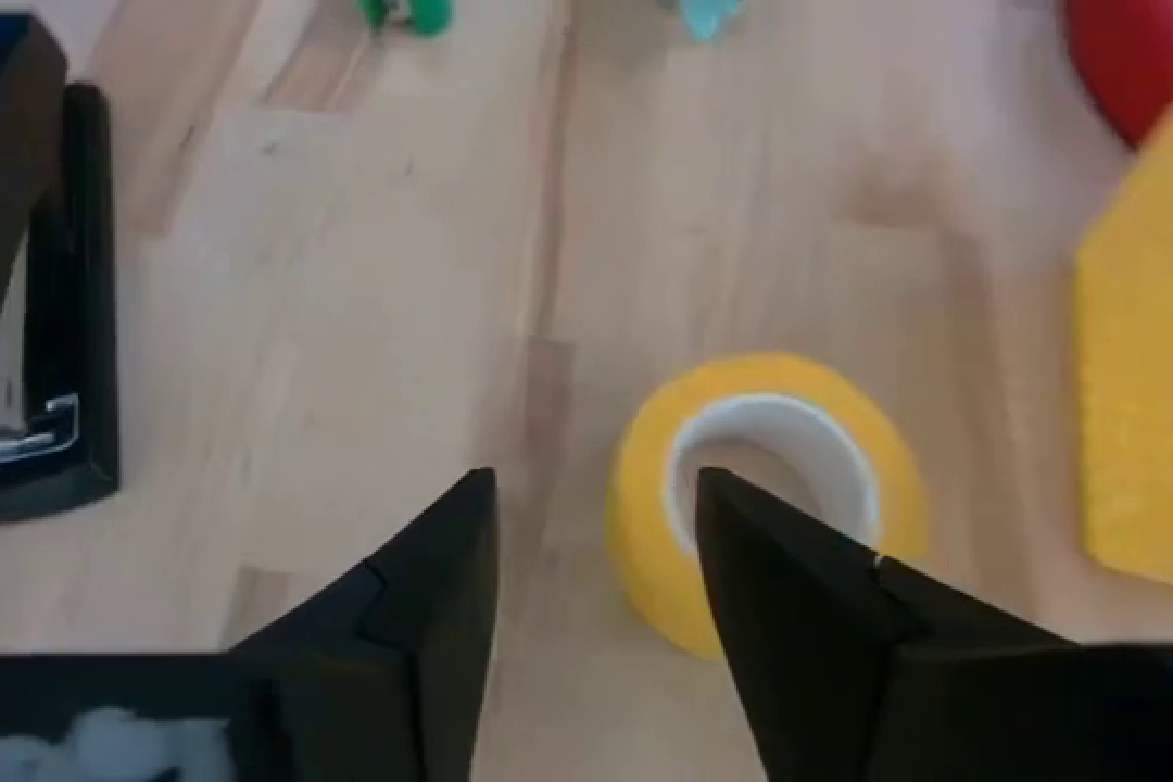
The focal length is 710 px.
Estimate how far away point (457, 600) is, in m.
0.07
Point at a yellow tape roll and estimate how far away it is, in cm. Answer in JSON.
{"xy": [774, 402], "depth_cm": 14.7}
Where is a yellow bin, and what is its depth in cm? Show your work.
Position in the image: (1161, 300)
Endpoints: (1159, 129), (1159, 581)
Apparent span = 581 − 129 = 452 px
True span ≈ 9.8 cm
Depth = focal length × true span / apparent span = 710 × 9.8 / 452 = 15.4 cm
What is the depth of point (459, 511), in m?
0.09
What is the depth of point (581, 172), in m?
0.20
